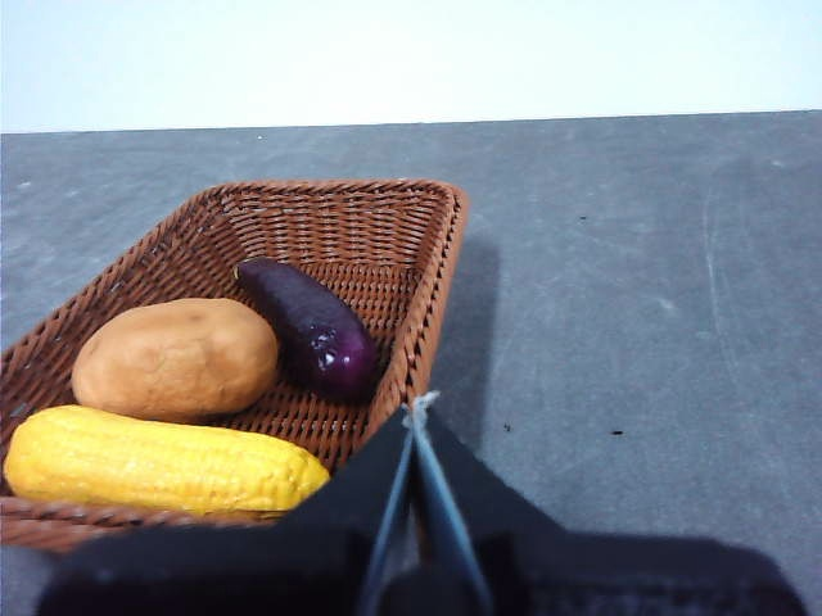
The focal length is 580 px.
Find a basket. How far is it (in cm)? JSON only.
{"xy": [424, 275], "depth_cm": 31.0}
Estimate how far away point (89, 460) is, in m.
0.219
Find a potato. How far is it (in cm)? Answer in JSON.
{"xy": [175, 358], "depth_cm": 25.0}
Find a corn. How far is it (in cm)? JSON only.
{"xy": [161, 460], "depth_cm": 21.8}
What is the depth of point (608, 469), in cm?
26.3
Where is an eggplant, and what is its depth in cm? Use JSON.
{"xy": [310, 327], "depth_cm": 28.0}
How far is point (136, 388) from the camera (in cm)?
25.0
